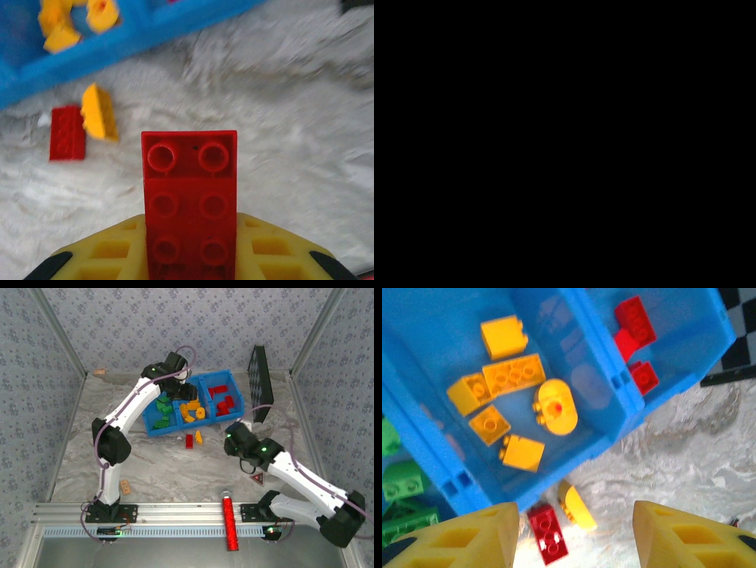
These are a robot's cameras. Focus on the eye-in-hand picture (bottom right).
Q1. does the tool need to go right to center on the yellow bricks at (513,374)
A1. nope

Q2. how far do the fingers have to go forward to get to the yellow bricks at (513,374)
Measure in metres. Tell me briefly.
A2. 0.190 m.

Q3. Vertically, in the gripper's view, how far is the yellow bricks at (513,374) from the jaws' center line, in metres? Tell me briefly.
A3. Around 0.015 m up, I think.

